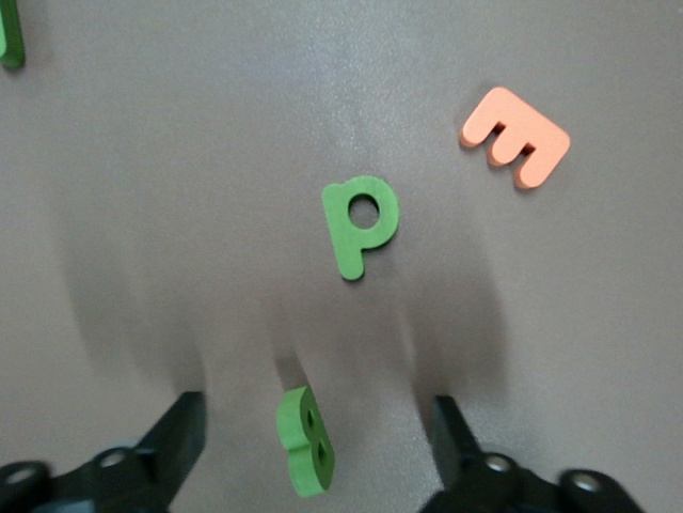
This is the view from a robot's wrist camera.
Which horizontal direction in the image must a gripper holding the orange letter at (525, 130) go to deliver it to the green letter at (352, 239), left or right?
left

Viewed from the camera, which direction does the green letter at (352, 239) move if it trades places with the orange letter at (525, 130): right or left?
right

